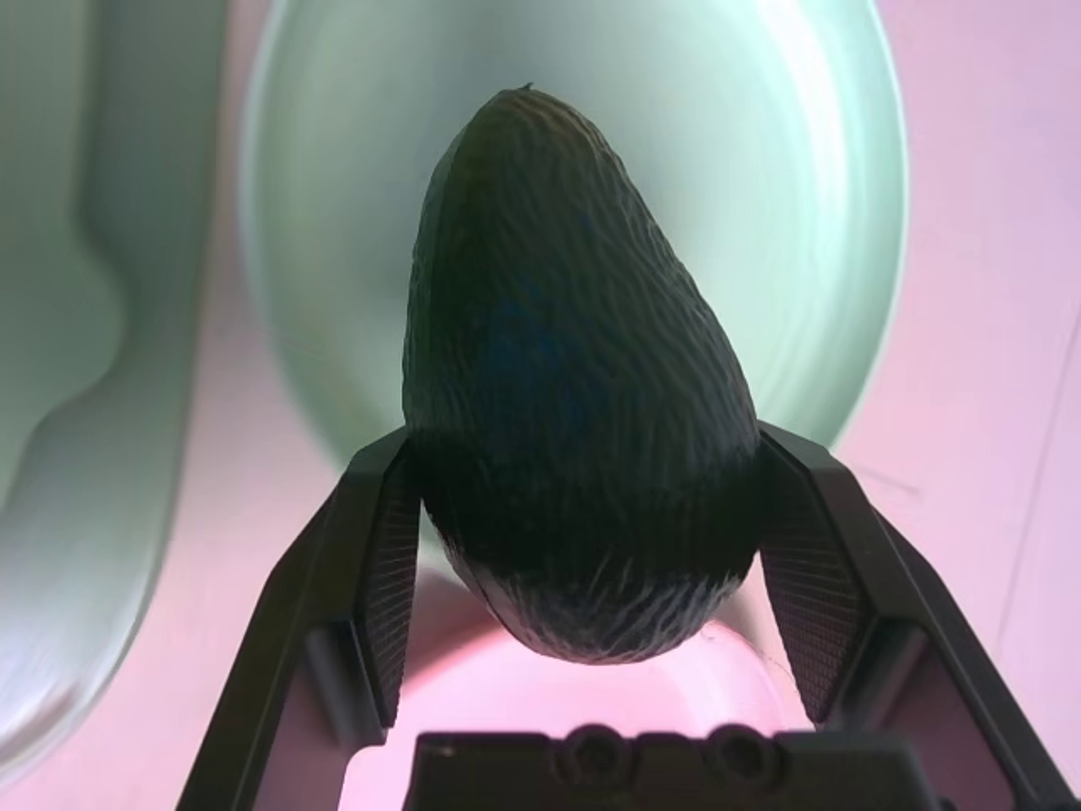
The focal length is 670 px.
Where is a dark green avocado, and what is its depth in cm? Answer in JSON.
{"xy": [575, 458], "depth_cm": 8.5}
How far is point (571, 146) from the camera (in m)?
0.093
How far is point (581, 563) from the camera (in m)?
0.087
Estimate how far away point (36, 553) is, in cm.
13.5
